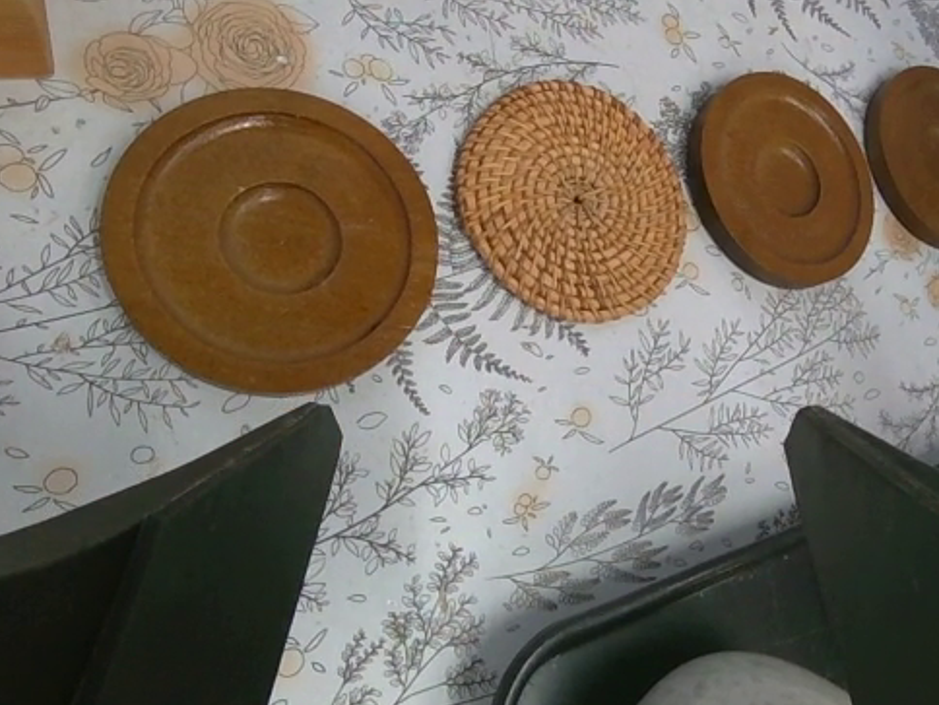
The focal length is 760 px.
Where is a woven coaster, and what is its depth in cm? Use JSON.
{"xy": [571, 206], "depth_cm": 31.7}
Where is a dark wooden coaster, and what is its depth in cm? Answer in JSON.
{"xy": [270, 226], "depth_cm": 26.1}
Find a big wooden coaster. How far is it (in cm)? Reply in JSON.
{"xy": [938, 158], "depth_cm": 42.8}
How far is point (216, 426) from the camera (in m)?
0.25
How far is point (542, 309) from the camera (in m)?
0.30
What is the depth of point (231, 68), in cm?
27.3
